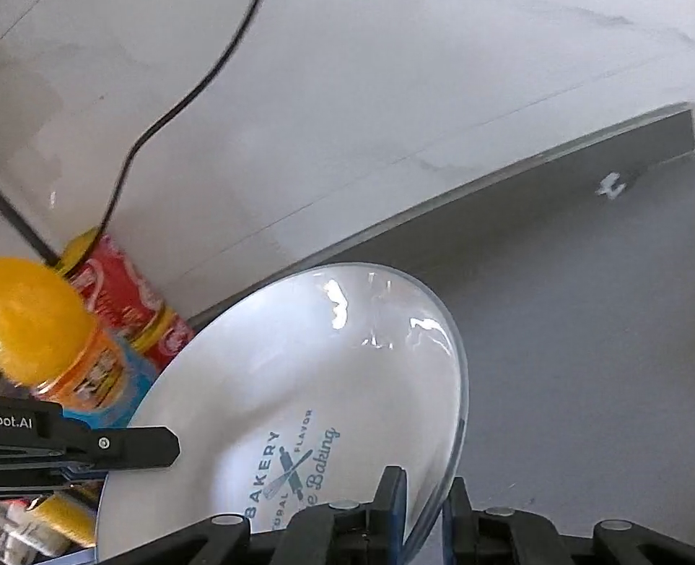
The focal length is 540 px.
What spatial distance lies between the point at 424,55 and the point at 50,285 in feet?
1.07

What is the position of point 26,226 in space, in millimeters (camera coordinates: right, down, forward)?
(-306, -62, 439)

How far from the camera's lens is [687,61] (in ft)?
1.27

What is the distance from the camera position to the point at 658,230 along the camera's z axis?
0.38 m

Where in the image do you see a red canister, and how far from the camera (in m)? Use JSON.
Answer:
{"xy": [129, 304], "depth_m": 0.454}

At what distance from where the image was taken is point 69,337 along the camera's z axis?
0.34 m

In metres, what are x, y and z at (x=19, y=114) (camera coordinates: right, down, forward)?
(-0.294, -0.157, 0.393)

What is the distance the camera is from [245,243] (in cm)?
49.5

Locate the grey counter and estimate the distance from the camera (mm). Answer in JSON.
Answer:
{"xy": [663, 347], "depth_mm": 311}

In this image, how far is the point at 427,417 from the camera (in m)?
0.16

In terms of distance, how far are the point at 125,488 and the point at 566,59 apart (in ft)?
1.42

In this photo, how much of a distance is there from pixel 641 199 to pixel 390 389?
358 millimetres

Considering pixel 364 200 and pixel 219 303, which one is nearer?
pixel 364 200

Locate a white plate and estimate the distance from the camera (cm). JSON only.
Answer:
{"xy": [295, 398], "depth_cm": 20.3}

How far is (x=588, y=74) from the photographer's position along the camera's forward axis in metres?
0.40

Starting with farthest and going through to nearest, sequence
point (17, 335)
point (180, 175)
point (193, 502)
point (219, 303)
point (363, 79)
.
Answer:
point (219, 303)
point (180, 175)
point (363, 79)
point (17, 335)
point (193, 502)

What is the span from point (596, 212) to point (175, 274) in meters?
0.40

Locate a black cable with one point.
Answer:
[184, 102]

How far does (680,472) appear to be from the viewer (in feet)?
0.81

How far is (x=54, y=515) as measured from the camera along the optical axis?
1.255ft

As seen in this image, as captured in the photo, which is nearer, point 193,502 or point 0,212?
point 193,502
